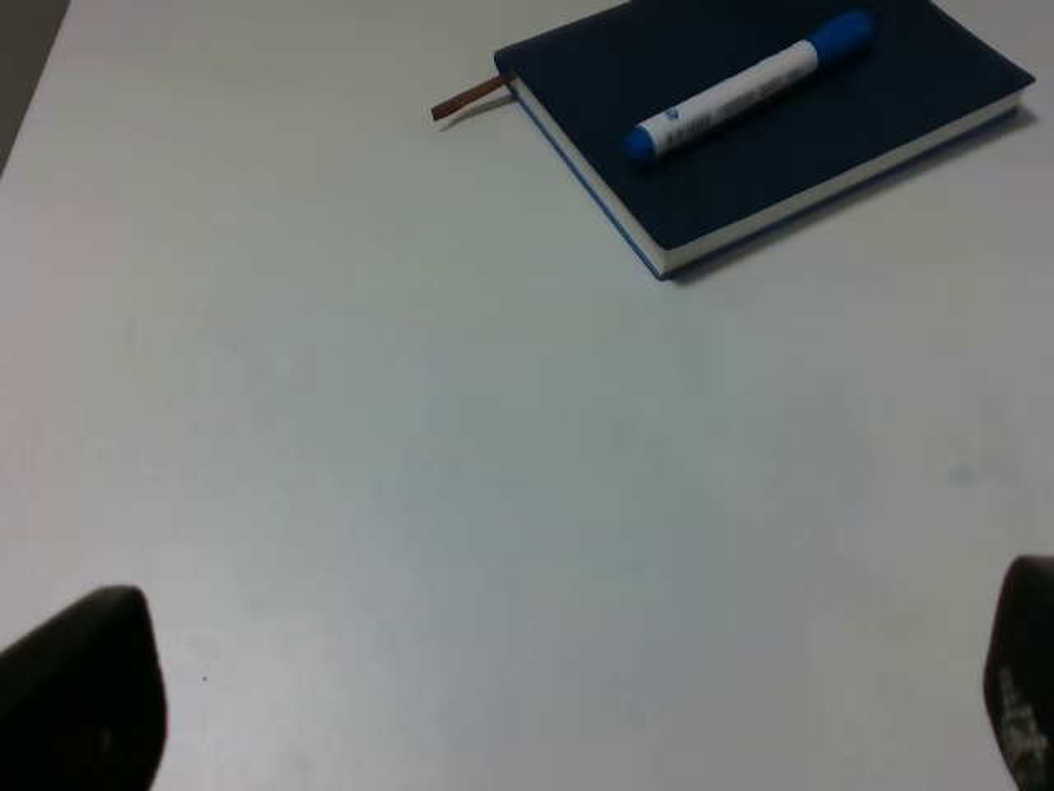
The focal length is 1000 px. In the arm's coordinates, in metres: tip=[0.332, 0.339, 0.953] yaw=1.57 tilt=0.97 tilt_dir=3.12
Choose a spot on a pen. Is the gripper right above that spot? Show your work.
Pen: pixel (835, 40)
Going straight down, the gripper lands: below the picture
Offset right in the picture ≈ 0.148 m
Offset up in the picture ≈ 0.357 m
Picture right, in the arm's axes = (cos(yaw), sin(yaw)) = (cos(1.57), sin(1.57)) = (0.001, 1.000)
Picture up, in the arm's axes = (-sin(yaw), cos(yaw)) = (-1.000, 0.001)
Move = offset right × picture right + offset up × picture up = 0.148 × (0.001, 1.000) + 0.357 × (-1.000, 0.001) = (-0.357, 0.148) m
New position = tip + move = (0.332, 0.339) + (-0.357, 0.148) = (-0.025, 0.487) m
Distance to move = √((-0.357)² + 0.148²) = 0.386 m
Lined up (within 0.02 m)? 0.386 ≥ 0.02, so no
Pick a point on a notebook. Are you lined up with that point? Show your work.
Notebook: pixel (598, 74)
Going straight down, the gripper lands: below the picture
Offset right in the picture ≈ 0.037 m
Offset up in the picture ≈ 0.355 m
Picture right, in the arm's axes = (cos(yaw), sin(yaw)) = (cos(1.57), sin(1.57)) = (0.001, 1.000)
Picture up, in the arm's axes = (-sin(yaw), cos(yaw)) = (-1.000, 0.001)
Move = offset right × picture right + offset up × picture up = 0.037 × (0.001, 1.000) + 0.355 × (-1.000, 0.001) = (-0.355, 0.037) m
New position = tip + move = (0.332, 0.339) + (-0.355, 0.037) = (-0.023, 0.376) m
Distance to move = √((-0.355)² + 0.037²) = 0.357 m
Lined up (within 0.02 m)? 0.357 ≥ 0.02, so no
